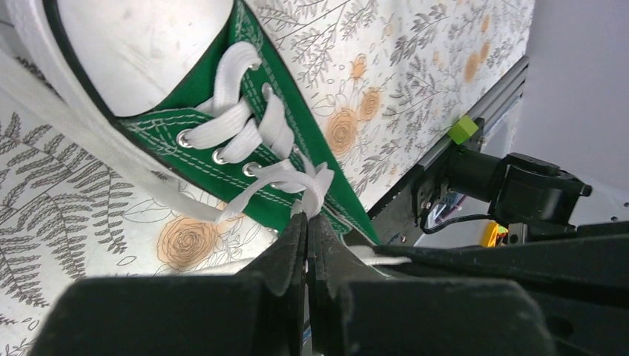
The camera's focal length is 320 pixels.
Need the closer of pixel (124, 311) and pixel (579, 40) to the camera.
pixel (124, 311)
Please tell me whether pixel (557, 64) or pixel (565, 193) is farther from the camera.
pixel (557, 64)
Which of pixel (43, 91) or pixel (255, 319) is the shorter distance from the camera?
pixel (255, 319)
